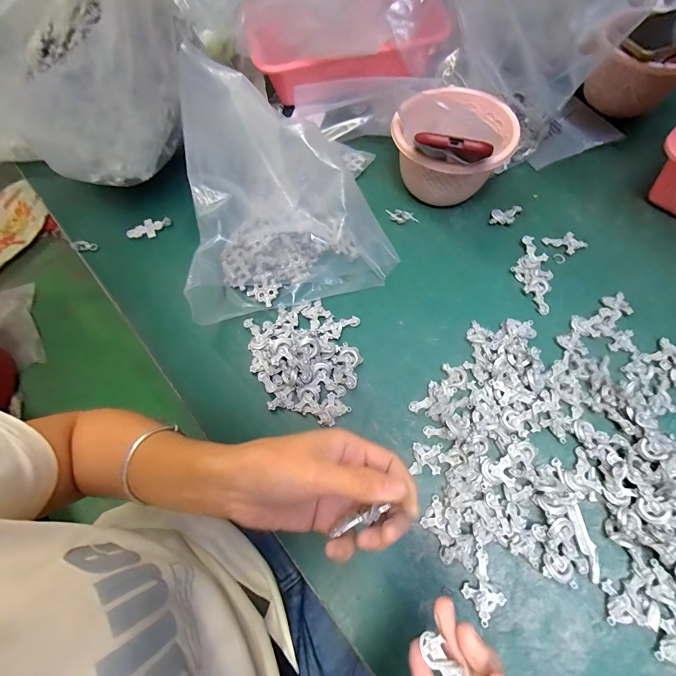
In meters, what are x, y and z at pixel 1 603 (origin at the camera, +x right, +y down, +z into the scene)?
(-0.170, 0.134, 0.170)

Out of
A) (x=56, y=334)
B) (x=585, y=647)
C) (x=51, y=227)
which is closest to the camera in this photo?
(x=585, y=647)

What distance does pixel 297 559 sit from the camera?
295 mm

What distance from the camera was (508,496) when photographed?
0.307m

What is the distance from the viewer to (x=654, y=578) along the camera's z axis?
0.920 ft

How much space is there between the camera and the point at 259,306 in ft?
1.331

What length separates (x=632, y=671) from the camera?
261mm

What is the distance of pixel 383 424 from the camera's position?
0.350 m

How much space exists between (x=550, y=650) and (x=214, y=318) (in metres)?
0.424

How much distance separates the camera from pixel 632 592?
0.277 m

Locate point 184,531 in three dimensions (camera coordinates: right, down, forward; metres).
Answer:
(-0.162, 0.204, 0.356)

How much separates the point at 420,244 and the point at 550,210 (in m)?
0.191

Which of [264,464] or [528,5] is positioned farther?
[528,5]

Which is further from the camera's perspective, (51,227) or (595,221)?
(51,227)

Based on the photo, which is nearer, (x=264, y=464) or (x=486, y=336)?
(x=264, y=464)

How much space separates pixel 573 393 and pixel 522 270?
0.154m

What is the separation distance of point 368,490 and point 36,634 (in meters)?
0.182

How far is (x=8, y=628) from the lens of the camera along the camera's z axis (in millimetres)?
165

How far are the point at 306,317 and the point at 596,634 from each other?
380mm

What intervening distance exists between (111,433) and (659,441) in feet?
1.621

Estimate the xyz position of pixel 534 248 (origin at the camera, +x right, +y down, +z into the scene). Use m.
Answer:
(0.246, -0.113, 0.421)

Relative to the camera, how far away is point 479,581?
28.3 centimetres

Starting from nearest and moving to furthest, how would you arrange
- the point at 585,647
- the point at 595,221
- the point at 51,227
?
the point at 585,647, the point at 595,221, the point at 51,227
